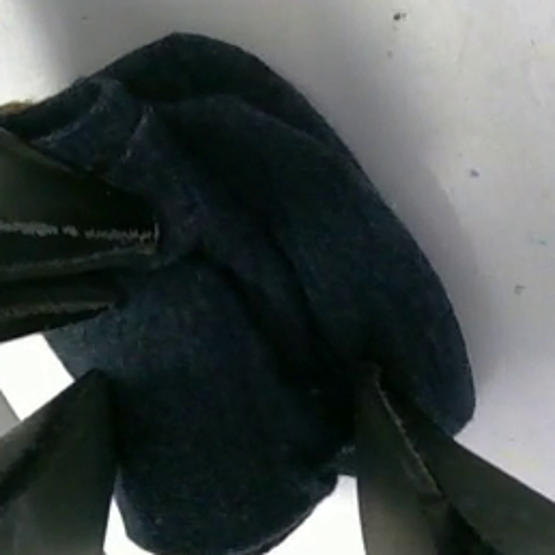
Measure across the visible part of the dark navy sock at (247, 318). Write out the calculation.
Physical size ≈ 8.1 cm
Edge pixels: (137, 53), (322, 498)
Apparent size = √((322 − 137)² + (498 − 53)²) = 482 px
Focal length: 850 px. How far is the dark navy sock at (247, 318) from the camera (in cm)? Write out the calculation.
Distance = focal length × physical size ÷ apparent size = 850 × 8.1 ÷ 482 = 14.3 cm
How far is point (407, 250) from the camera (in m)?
0.130
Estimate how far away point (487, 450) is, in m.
0.152
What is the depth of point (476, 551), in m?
0.072
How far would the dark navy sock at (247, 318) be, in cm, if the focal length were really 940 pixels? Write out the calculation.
Distance = focal length × physical size ÷ apparent size = 940 × 8.1 ÷ 482 = 15.8 cm
